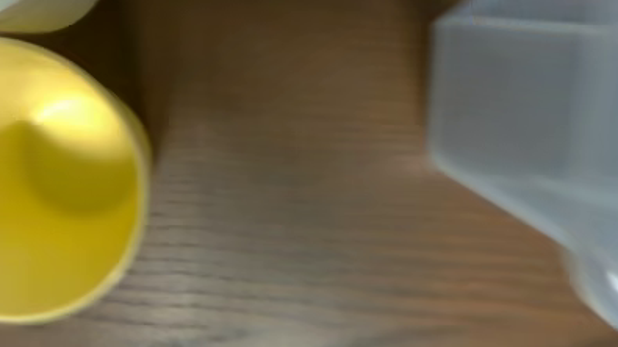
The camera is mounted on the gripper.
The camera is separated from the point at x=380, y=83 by 22.7 centimetres.
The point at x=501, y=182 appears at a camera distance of 24.2 centimetres.
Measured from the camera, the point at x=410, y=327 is 24.5 centimetres away.
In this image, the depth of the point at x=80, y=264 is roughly 16.4 centimetres.
